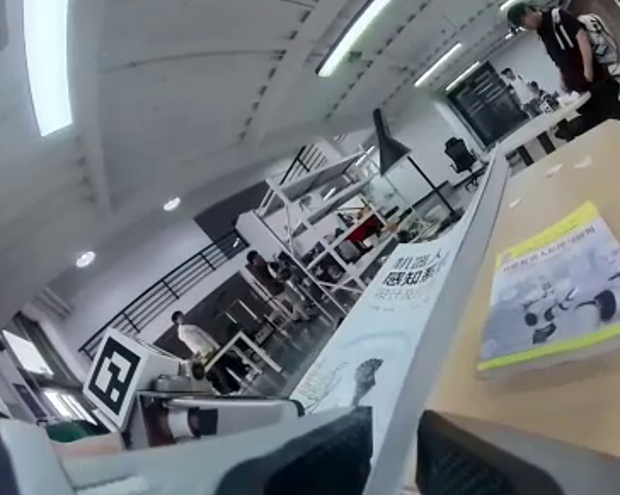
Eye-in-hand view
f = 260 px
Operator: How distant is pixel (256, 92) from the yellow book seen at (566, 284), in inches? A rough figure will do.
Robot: 132 in or so.
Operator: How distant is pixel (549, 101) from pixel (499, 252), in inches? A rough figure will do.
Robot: 78 in or so.
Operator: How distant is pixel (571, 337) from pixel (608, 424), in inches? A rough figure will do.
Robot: 3 in or so.
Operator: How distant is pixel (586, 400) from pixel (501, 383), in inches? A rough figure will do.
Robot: 4 in or so.
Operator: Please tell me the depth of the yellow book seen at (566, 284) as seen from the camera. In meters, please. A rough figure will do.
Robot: Its depth is about 0.19 m.
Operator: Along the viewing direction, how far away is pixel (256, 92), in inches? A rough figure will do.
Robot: About 113 in from the camera.
